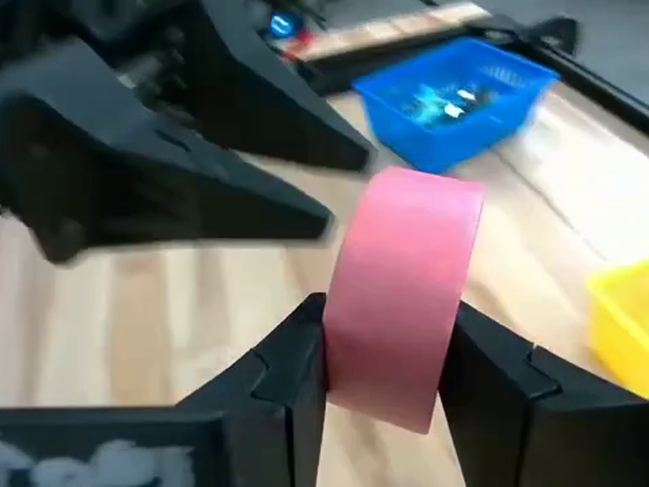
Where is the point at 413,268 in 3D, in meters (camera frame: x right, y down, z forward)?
(0.018, 0.005, 0.089)

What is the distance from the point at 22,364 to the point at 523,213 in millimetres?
384

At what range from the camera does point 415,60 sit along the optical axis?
433mm

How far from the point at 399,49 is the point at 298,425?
22.14 inches

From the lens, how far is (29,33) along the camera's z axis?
4.84 inches

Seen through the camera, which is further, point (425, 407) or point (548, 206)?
point (548, 206)

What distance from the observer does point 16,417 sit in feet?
0.117

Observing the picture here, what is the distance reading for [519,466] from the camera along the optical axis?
0.063 metres

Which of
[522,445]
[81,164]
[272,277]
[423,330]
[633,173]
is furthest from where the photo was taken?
[633,173]

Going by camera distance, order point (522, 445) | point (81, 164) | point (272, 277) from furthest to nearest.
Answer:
point (272, 277) > point (81, 164) > point (522, 445)

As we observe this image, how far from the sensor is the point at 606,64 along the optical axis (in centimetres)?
215.7

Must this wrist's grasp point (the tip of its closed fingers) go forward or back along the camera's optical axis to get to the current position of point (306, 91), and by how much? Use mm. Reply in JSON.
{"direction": "forward", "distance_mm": 38}

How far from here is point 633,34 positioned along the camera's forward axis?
2347 mm

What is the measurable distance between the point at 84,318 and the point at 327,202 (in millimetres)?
208

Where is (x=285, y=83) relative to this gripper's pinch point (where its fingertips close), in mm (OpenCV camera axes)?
(-28, -70, 36)

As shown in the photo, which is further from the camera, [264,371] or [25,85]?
[25,85]

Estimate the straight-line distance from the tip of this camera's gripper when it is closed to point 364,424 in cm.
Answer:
16.6

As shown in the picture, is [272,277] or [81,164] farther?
[272,277]

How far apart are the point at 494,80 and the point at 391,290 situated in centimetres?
42.1

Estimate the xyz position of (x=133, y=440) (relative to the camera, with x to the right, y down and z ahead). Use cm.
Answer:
(-1.5, 1.5, 3.5)

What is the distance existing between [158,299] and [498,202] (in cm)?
28.0

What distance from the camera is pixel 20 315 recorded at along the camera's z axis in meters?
0.336

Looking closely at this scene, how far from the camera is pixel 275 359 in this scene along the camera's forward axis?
0.072m

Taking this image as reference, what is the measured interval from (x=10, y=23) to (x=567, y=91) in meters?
0.501

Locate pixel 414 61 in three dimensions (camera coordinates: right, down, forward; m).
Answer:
(0.089, -0.181, 0.432)

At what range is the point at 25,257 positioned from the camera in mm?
379

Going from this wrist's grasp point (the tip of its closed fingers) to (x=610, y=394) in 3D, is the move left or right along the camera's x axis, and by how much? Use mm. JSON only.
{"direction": "right", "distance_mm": 25}
